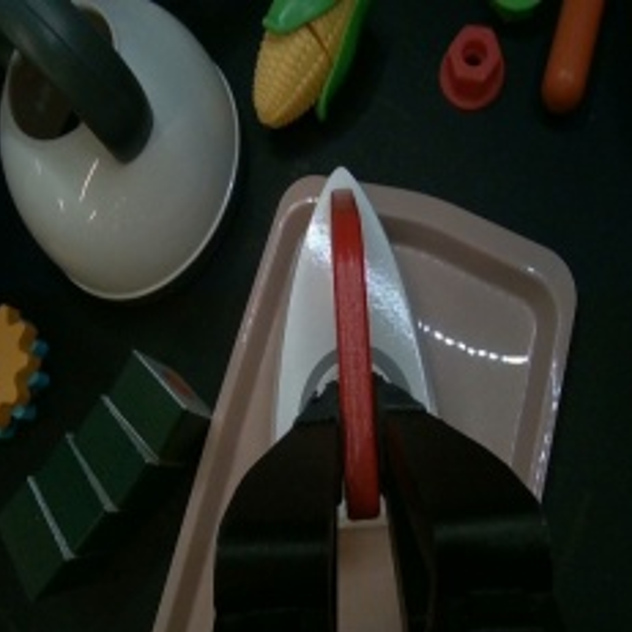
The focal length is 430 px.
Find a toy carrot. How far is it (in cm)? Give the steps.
Location: (573, 47)
Edge pixels: (550, 49), (589, 59)
Size in pixels = √((589 − 550)² + (59 − 49)²) = 40 px
Actual size ≈ 1.8 cm
Depth = focal length × actual size / size in pixels = 430 × 1.8 / 40 = 19.4 cm
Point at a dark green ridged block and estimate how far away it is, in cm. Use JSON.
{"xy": [94, 480], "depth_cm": 18.9}
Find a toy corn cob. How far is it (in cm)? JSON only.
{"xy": [313, 56], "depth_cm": 21.1}
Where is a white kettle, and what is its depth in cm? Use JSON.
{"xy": [105, 151], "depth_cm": 18.4}
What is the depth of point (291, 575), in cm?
7.0
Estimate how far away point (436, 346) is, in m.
0.204
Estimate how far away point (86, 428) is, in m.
0.193
